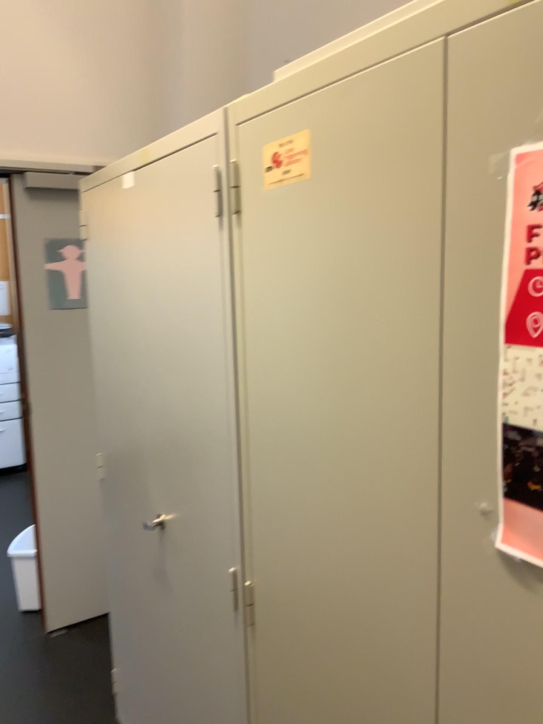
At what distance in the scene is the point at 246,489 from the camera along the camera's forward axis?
1.15 metres

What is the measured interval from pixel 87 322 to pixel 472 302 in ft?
5.52

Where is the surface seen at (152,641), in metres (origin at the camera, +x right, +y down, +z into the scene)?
(-0.34, 0.83, 1.72)

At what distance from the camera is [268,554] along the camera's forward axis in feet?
3.62

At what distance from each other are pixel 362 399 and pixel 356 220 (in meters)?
0.24

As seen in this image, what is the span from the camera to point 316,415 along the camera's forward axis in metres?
0.93

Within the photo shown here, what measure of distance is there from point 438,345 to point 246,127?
21.2 inches

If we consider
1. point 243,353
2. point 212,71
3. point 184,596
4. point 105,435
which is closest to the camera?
point 243,353

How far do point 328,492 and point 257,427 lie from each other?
0.69 feet

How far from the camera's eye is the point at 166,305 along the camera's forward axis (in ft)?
4.55

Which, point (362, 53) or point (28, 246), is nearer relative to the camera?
point (362, 53)

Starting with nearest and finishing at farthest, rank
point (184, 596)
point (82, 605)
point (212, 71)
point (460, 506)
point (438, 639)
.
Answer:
point (460, 506)
point (438, 639)
point (184, 596)
point (212, 71)
point (82, 605)

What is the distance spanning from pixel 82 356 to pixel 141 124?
1071 mm

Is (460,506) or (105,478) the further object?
(105,478)

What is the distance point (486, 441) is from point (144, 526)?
1.25m

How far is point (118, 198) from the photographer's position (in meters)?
1.62

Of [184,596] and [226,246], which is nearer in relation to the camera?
[226,246]

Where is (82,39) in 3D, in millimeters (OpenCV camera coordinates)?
(-786, -1313, 2512)

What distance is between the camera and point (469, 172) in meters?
0.64

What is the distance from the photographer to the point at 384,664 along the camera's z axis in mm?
854

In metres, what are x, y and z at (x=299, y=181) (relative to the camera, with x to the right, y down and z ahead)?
(0.04, -0.26, 0.90)

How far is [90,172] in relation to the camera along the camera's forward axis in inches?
99.3

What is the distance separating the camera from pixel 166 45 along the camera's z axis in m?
2.56
